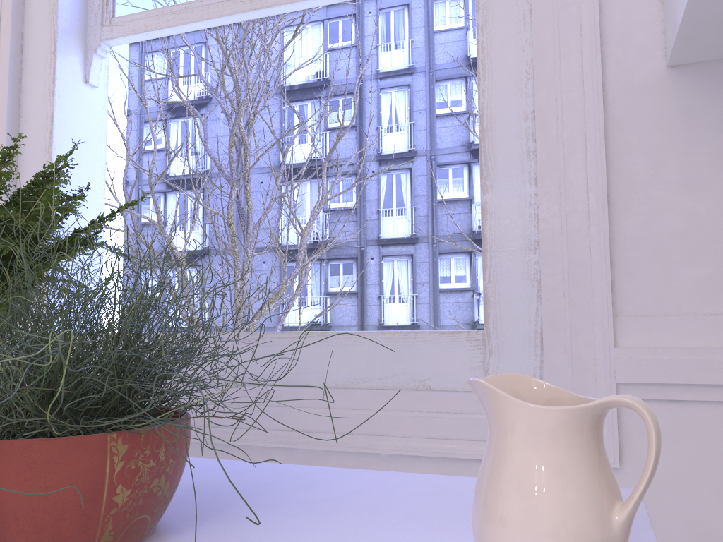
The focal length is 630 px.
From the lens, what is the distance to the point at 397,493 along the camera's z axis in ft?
2.39

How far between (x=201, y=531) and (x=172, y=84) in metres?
3.41

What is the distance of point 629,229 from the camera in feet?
3.37

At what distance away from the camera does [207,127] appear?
209 inches

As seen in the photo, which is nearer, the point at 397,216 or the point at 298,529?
the point at 298,529

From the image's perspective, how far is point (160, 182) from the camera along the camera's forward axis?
5426 mm

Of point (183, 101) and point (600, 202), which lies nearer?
point (600, 202)

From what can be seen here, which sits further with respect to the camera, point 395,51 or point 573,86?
point 395,51

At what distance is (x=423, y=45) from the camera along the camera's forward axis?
472cm

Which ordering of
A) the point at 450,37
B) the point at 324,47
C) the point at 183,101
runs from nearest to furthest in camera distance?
the point at 183,101 < the point at 450,37 < the point at 324,47

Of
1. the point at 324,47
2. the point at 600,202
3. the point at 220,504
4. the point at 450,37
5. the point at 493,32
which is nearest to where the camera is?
the point at 220,504

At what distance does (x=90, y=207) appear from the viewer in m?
1.62

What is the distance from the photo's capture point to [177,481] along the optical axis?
592 mm

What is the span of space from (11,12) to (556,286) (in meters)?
1.45

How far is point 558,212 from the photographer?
1.07 metres

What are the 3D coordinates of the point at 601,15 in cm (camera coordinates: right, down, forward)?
(41, -44, 107)

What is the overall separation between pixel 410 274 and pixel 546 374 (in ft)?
11.7

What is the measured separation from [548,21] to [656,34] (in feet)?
0.58

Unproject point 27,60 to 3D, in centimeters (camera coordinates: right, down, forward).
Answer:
(-83, -52, 156)

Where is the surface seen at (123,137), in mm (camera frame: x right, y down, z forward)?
(-1194, -670, 3136)

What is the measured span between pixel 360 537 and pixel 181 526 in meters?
0.18

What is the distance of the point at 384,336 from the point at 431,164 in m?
3.59

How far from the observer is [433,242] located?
4570 millimetres
